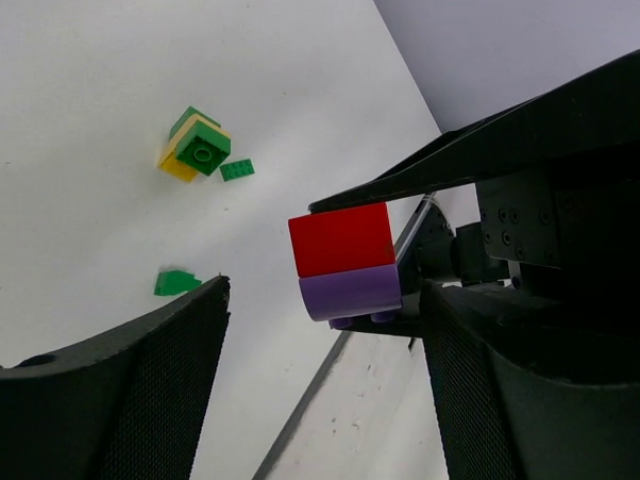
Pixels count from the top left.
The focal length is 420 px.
Query: After turning the image a quarter turn clockwise, would the small green brick at [239, 168] sit above or below the red lego at [348, 240]?
Result: above
Query: Which side of the small green brick at [239, 168], left or right in the image, would need padding to protect it from a sideways knock against the red lego at [348, 240]?
Result: right
